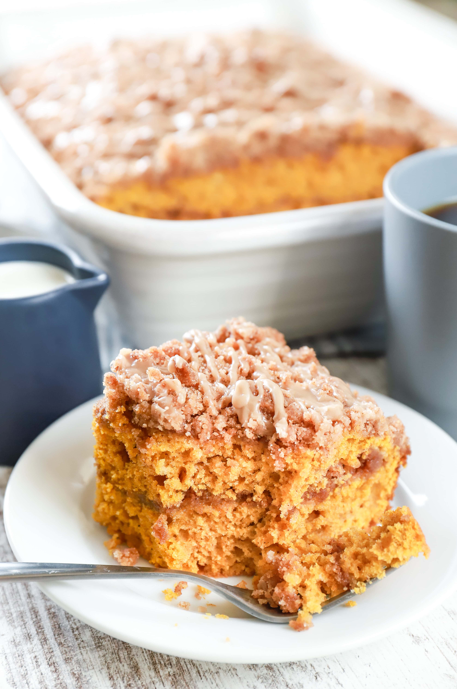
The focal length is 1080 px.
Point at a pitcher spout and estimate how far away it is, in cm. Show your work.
Pixel: (91, 288)
Edge pixels: (80, 300), (104, 273)
Apparent size = √((104 - 80)² + (300 - 273)²) = 36 px
Physical size ≈ 1.2 cm
Depth = focal length · physical size / apparent size = 1080 · 1.2 / 36 = 36.0 cm
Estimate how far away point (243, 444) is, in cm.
28.3
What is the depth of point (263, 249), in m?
0.37
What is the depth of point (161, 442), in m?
0.28
